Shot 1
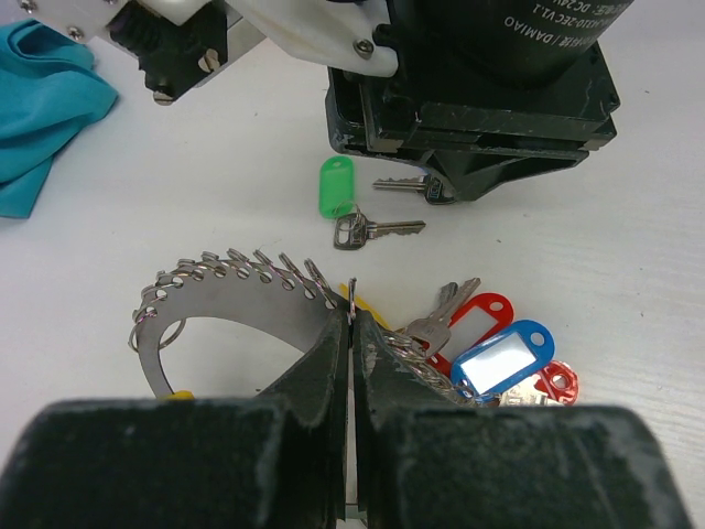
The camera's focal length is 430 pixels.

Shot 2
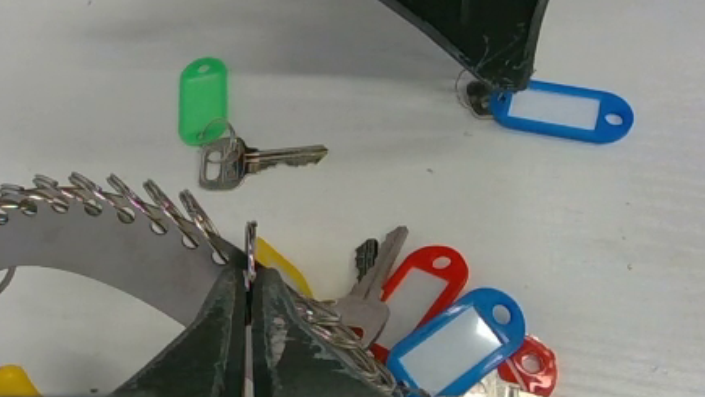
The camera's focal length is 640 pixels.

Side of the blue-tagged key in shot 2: right.
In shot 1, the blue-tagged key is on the right.
